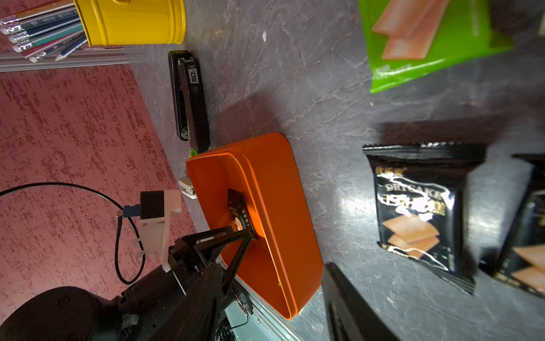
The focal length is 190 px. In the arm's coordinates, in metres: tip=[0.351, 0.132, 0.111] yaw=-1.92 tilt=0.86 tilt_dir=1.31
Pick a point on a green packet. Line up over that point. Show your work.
Green packet: pixel (466, 39)
Spot straight below the gripper: (366, 191)
Offset right in the picture: about 0.025 m
Offset up in the picture: about 0.095 m
Picture right, in the arm's axes = (cos(yaw), sin(yaw)) = (cos(-1.92), sin(-1.92)) = (-0.342, -0.940)
Picture up, in the arm's axes = (-sin(yaw), cos(yaw)) = (0.940, -0.342)
Move = offset right * picture right + offset up * picture up = 0.025 * (-0.342, -0.940) + 0.095 * (0.940, -0.342) = (0.081, -0.056) m
Target = tip + move = (0.351, 0.132) + (0.081, -0.056) = (0.432, 0.076) m
Distance to move = sqrt(0.081^2 + (-0.056)^2) = 0.098 m
Lined up to begin with (within 0.02 m)? 0.098 >= 0.02, so no
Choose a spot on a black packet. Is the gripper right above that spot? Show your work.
Black packet: pixel (419, 173)
Spot straight below the gripper: (366, 191)
Offset right in the picture: about 0.028 m
Offset up in the picture: about 0.036 m
Picture right, in the arm's axes = (cos(yaw), sin(yaw)) = (cos(-1.92), sin(-1.92)) = (-0.342, -0.940)
Picture up, in the arm's axes = (-sin(yaw), cos(yaw)) = (0.940, -0.342)
Move = offset right * picture right + offset up * picture up = 0.028 * (-0.342, -0.940) + 0.036 * (0.940, -0.342) = (0.024, -0.039) m
Target = tip + move = (0.351, 0.132) + (0.024, -0.039) = (0.375, 0.093) m
Distance to move = sqrt(0.024^2 + (-0.039)^2) = 0.046 m
Lined up (within 0.02 m)? 0.046 >= 0.02, so no
